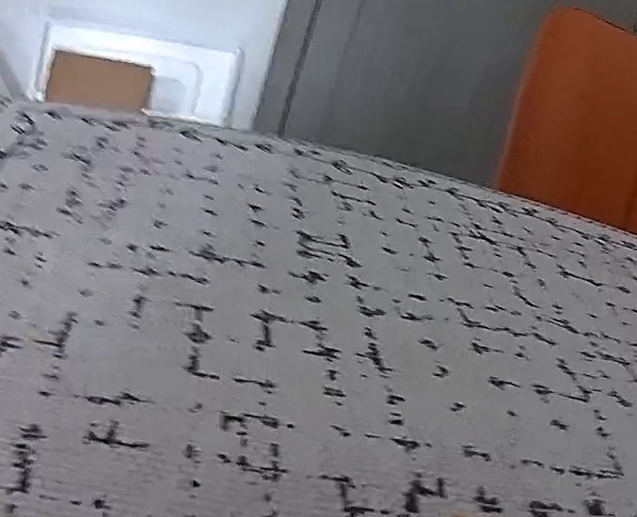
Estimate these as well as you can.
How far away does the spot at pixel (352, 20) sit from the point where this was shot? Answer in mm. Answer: 1570 mm.
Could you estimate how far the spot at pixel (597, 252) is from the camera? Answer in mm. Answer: 442 mm.
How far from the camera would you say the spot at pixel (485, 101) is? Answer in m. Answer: 1.689 m.
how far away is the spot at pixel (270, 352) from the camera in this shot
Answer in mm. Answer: 238 mm.
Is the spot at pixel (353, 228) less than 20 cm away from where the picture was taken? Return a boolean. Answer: False
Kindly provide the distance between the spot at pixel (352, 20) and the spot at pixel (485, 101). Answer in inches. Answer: 15.3 in.
